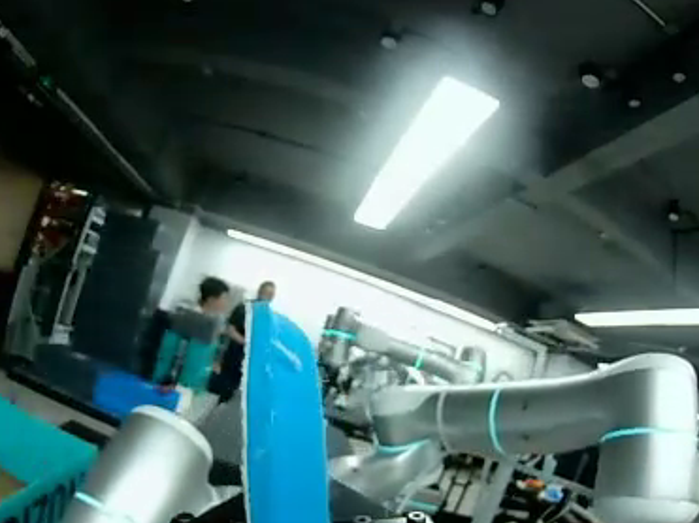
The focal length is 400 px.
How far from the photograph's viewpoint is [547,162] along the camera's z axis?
233.6cm

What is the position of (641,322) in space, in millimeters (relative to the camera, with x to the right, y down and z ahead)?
(2910, 418, 3136)

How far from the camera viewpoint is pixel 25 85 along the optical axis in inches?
89.06

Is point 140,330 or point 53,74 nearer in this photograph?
point 140,330

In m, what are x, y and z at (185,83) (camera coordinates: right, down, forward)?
(-1.159, -1.401, 2.619)

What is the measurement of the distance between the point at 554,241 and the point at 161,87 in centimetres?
347.5

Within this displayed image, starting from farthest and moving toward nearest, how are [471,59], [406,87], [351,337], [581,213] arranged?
[581,213] > [406,87] > [471,59] > [351,337]

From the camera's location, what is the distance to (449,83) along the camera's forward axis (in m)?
1.603

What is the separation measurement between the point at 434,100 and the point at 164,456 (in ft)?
5.907

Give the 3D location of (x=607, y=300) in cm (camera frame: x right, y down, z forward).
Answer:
(289.9, 27.2, 377.6)

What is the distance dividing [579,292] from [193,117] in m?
4.183

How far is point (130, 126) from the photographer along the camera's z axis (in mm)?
2974

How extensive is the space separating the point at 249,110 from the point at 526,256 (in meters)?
2.794

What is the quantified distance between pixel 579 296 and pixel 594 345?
0.967m

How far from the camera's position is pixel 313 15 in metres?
1.880

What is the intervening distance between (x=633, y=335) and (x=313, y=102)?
14.423 ft

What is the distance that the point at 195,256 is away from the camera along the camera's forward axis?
4196 mm

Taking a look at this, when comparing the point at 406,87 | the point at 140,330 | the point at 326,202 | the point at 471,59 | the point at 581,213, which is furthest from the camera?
the point at 326,202

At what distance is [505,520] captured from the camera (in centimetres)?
183.4

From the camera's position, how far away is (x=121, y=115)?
2.831 meters

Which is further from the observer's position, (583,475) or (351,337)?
(583,475)

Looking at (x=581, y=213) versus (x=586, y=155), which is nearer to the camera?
(x=586, y=155)

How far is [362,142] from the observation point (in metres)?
2.898
